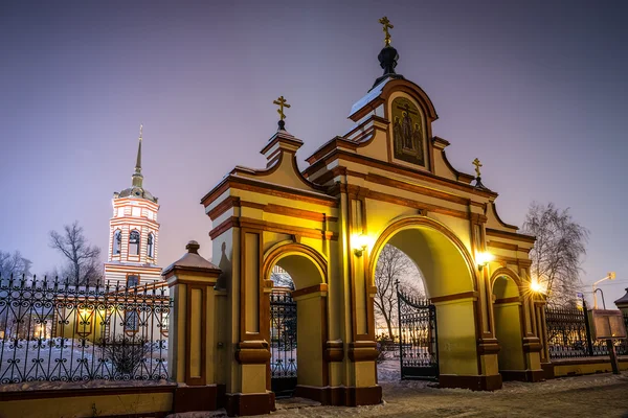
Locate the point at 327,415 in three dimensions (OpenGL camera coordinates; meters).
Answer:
(0.25, -4.01, -10.27)

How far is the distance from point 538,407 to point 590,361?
8.97 m

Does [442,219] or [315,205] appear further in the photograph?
[442,219]

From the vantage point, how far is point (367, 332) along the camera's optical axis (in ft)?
39.3

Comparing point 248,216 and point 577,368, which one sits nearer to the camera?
point 248,216

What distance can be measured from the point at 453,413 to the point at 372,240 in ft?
14.0

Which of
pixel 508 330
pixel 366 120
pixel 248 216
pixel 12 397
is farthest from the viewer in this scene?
pixel 508 330

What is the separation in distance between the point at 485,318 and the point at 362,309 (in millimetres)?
4511

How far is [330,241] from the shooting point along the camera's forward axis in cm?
1240

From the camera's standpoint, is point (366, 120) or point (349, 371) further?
point (366, 120)

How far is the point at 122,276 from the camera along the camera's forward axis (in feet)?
125

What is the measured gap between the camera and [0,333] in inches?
1206

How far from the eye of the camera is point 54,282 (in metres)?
9.50

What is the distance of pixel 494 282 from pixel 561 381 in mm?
3497

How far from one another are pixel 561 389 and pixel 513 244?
15.7 feet

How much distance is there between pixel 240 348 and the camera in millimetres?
10375

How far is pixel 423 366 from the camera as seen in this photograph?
52.6 feet

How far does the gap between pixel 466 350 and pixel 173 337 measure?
8.17 meters

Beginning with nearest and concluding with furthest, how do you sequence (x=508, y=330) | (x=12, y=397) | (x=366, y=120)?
(x=12, y=397)
(x=366, y=120)
(x=508, y=330)

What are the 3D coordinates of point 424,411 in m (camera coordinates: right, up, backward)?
(2.24, -4.10, -10.71)

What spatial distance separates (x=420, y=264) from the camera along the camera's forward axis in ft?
52.1

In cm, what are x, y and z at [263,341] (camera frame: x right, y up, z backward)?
(-103, -269, -1075)

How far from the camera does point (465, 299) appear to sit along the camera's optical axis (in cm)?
1471
